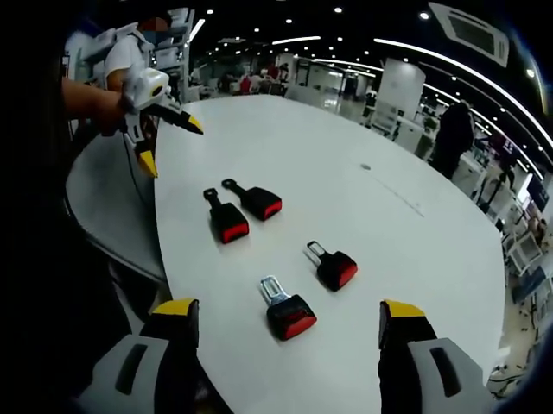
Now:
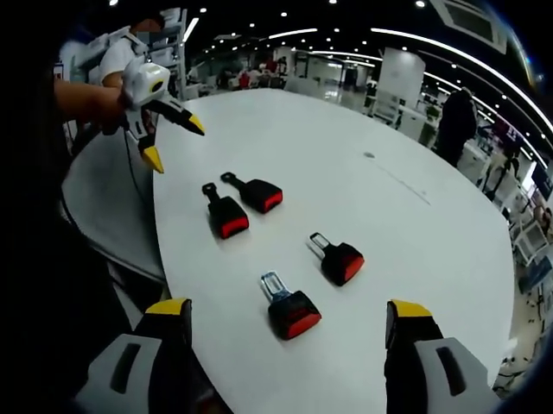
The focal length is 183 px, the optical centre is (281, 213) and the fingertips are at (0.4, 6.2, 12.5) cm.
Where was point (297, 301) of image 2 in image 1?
[294, 304]
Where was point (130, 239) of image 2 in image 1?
[129, 237]
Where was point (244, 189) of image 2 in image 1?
[245, 196]
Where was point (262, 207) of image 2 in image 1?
[262, 214]
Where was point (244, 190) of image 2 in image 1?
[244, 197]
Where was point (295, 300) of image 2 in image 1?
[293, 303]
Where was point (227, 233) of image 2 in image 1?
[228, 238]
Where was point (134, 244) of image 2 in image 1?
[134, 242]
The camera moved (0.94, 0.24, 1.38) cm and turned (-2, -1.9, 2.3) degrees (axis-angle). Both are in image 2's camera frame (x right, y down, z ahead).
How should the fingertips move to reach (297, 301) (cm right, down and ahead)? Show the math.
Match in image 1: (294, 304)
Lens distortion: small
Without the rotation = (294, 304) rotated by (2, 1.9, -2.3) degrees = (303, 296)
Parallax in x = 303 − 297 = 6 px, too small to triangulate
Depth by eye ≈ 19.2 cm
Right of the camera ≈ 1.8 cm
Down from the camera ≈ 10.1 cm
Offset = (right, down, depth) − fingertips = (1.8, 10.1, 19.2) − (0.4, 6.2, 12.5) = (1.4, 3.9, 6.7) cm
Between the fingers? no
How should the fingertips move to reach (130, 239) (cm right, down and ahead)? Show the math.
Match in image 1: (129, 237)
Lens distortion: too large to triangulate
Depth by eye ≈ 20.7 cm
Right of the camera ≈ -23.2 cm
Down from the camera ≈ 4.0 cm
Offset = (right, down, depth) − fingertips = (-23.2, 4.0, 20.7) − (0.4, 6.2, 12.5) = (-23.6, -2.2, 8.2) cm
Between the fingers? no
